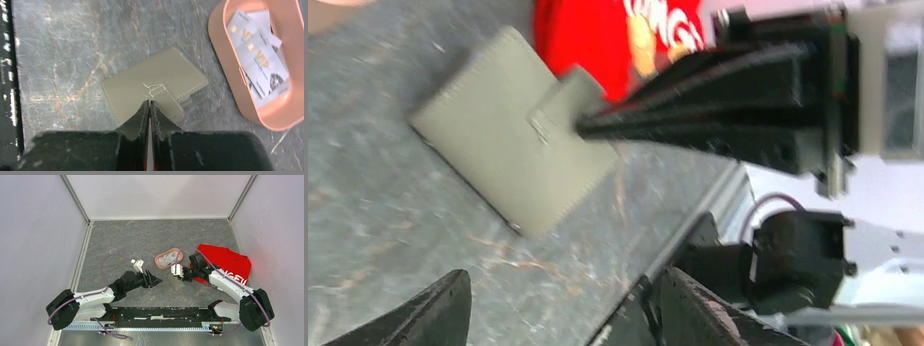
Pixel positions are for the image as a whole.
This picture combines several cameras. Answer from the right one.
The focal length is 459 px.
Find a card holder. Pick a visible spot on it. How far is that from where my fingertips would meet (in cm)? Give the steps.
Where the fingertips would meet: pixel (563, 279), depth: about 14.9 cm
Card holder: pixel (500, 136), depth: about 25.3 cm
Ahead = object depth - fingertip depth = 25.3 - 14.9 = 10.4 cm
Right of the fingertips: about -3.6 cm
Down from the fingertips: about -6.6 cm
Distance = sqrt(ahead^2 + right^2 + down^2) = sqrt(10.4^2 + (-3.6)^2 + (-6.6)^2) = 12.8 cm
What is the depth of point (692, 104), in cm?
21.8
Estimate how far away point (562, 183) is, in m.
0.275
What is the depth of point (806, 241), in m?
0.393
